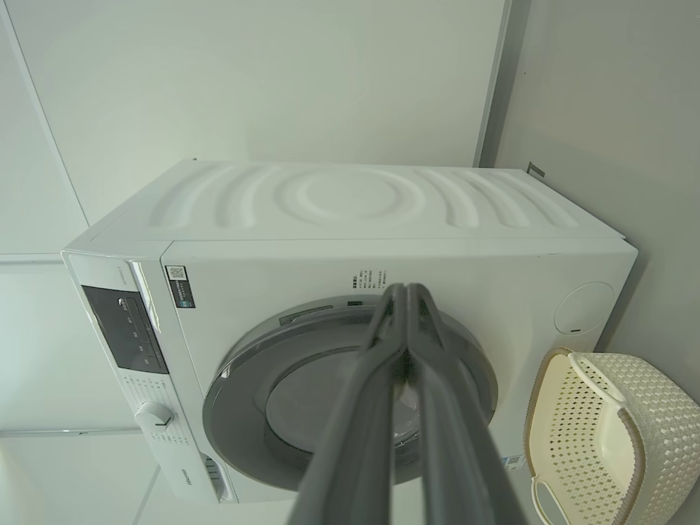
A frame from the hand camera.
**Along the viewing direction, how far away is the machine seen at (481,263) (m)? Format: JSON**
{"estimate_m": 0.470}

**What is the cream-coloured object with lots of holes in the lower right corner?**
A plastic basket

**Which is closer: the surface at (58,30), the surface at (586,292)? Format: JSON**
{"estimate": "surface at (586,292)"}

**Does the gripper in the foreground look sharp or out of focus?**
Blurry, out of focus

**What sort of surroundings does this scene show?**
It looks like a plain indoor space with pale walls or panels.

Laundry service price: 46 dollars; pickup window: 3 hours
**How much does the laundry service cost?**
46 dollars

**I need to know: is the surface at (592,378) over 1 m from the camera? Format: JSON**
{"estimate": false}

